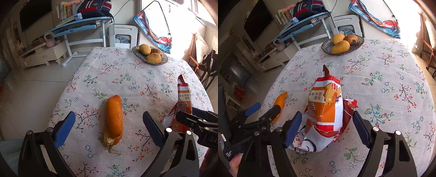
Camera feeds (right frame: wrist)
How far back from the lens is the torn snack wrapper seen at <325, 113>?
(1) 10cm (2) 5cm
1
What's the camera's distance to the spot at pixel <332, 42>?
(1) 19cm (2) 28cm
2
Depth estimate for the spot at pixel <314, 49>, please.
(1) 16cm (2) 31cm
2
Judging from the image, how far is the torn snack wrapper seen at <325, 113> from the spot at pixel <267, 49>?
(1) 193cm (2) 89cm (3) 421cm
1
What's the camera depth reading for the spot at pixel <267, 49>?
(1) 60cm (2) 269cm (3) 127cm (4) 28cm
3
How much is the distance from the spot at pixel <270, 33> to the spot at pixel <314, 49>?
(1) 181cm (2) 41cm (3) 86cm
1
Which is farther from the spot the photo was taken from, the spot at pixel <284, 121> or the spot at pixel <274, 53>?
(1) the spot at pixel <284, 121> (2) the spot at pixel <274, 53>
2
